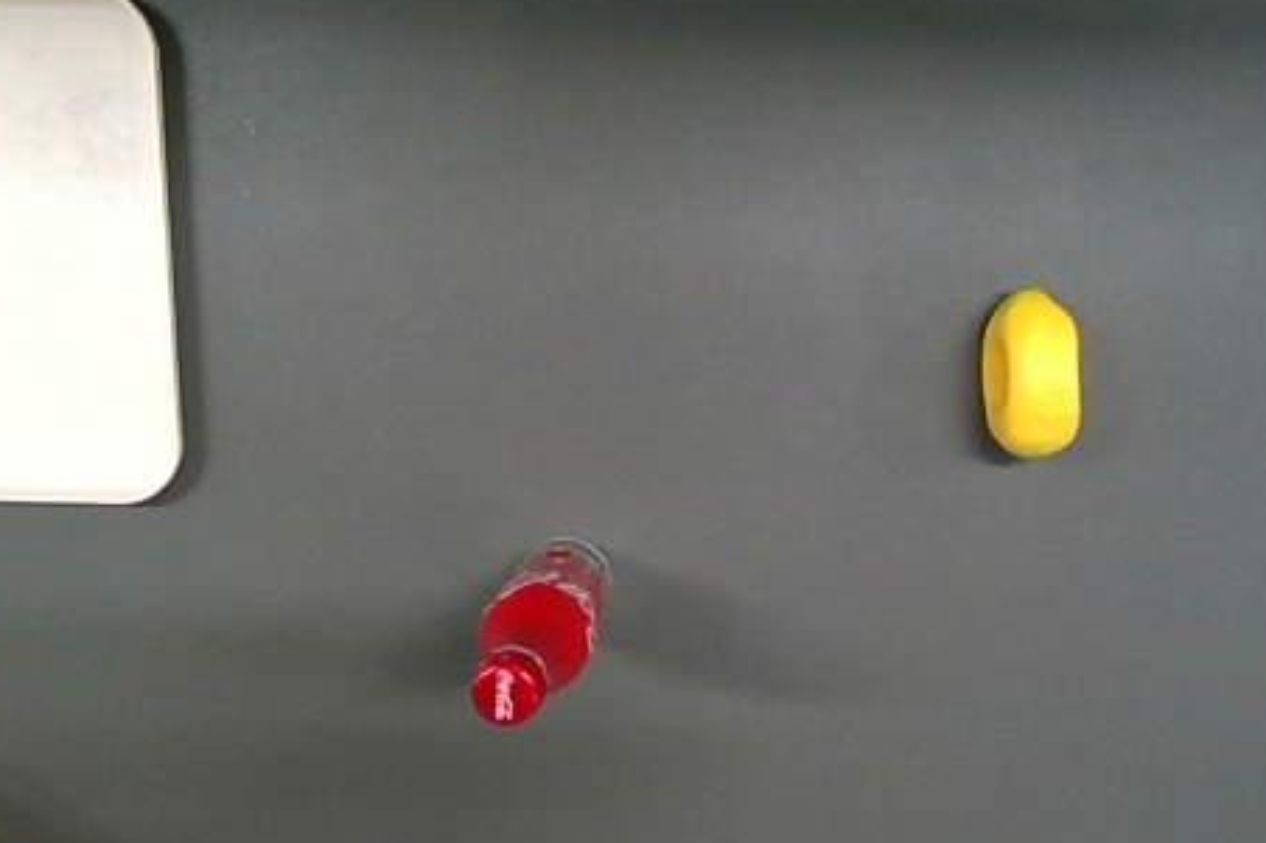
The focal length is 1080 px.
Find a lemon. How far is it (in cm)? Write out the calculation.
Position in the image: (1032, 334)
Edges: (1030, 289), (1030, 457)
Size in pixels = 457 − 289 = 168 px
Actual size ≈ 8.6 cm
Depth = focal length × actual size / size in pixels = 1080 × 8.6 / 168 = 55.3 cm
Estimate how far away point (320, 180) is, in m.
0.570
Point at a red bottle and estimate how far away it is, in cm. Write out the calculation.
Position in the image: (541, 623)
Edges: (483, 617), (593, 648)
Size in pixels = √((593 − 483)² + (648 − 617)²) = 114 px
Actual size ≈ 5.1 cm
Depth = focal length × actual size / size in pixels = 1080 × 5.1 / 114 = 48.3 cm
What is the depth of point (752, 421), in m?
0.591
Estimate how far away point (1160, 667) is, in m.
0.614
